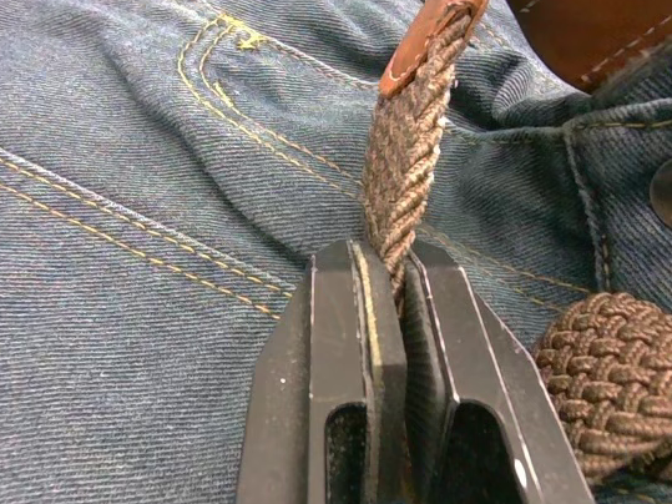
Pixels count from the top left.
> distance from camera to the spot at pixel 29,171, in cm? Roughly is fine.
The depth is 12 cm.
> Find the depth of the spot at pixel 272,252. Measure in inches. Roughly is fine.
The depth is 4 in.
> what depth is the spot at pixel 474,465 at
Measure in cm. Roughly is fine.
It's 6 cm away.
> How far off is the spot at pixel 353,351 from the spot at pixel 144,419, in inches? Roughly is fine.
Just about 2 in.
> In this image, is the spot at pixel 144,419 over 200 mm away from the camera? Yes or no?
no
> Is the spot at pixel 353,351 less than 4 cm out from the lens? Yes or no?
no
